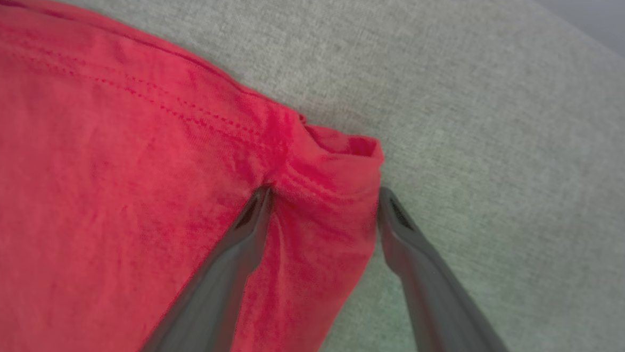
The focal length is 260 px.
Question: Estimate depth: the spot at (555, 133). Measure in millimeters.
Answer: 101 millimeters

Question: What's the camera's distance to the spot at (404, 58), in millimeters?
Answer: 99 millimeters

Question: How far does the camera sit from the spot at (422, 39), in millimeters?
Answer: 98 millimeters

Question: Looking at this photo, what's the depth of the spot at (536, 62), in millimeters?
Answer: 99 millimeters

